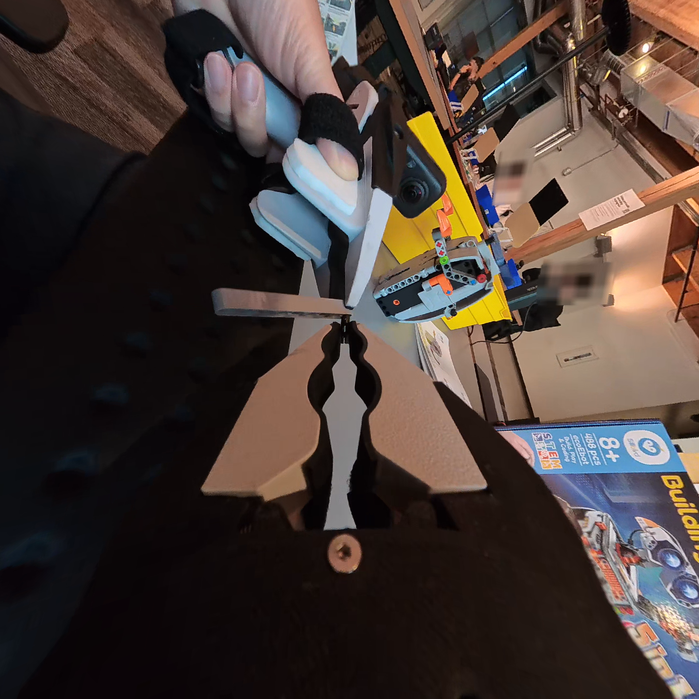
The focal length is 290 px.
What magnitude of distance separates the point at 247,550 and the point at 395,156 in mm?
180

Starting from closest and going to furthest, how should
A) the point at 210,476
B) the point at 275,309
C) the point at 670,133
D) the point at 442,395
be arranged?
the point at 210,476
the point at 442,395
the point at 275,309
the point at 670,133

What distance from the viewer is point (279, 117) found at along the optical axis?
163 millimetres

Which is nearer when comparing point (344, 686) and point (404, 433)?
point (344, 686)

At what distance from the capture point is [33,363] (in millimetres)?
86

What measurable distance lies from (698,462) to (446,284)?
473 mm

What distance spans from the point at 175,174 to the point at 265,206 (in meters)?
0.044

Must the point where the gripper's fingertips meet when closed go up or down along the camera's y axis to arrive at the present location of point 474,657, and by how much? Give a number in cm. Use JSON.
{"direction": "down", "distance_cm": 5.5}

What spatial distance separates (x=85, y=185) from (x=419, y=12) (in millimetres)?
7197

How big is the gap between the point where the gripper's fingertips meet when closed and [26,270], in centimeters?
22.8

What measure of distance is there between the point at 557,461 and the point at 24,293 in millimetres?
564

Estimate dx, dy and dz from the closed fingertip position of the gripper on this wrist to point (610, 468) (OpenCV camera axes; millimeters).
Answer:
(333, 164, 219)

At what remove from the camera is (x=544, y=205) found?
224.7 centimetres

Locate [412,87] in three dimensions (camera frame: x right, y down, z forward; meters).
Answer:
(0.309, -1.278, 1.432)

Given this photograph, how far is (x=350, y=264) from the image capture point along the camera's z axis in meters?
0.154

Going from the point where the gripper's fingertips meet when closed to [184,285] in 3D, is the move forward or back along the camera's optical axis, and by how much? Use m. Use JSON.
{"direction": "back", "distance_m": 0.023}

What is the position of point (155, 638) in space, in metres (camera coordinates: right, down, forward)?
(-0.027, 0.041, 0.041)

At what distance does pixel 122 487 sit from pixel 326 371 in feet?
0.242

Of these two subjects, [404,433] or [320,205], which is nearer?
[404,433]

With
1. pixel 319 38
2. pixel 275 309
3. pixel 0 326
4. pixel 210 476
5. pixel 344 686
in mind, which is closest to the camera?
pixel 344 686

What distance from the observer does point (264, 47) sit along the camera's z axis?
0.467 ft

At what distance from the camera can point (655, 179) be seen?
4.591 meters

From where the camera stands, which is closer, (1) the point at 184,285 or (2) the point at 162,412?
(2) the point at 162,412

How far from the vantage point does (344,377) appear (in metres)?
0.241

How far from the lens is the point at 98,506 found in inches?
3.41

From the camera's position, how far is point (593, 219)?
2.961 metres

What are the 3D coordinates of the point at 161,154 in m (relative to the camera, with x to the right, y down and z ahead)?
(-0.093, -0.096, 0.145)
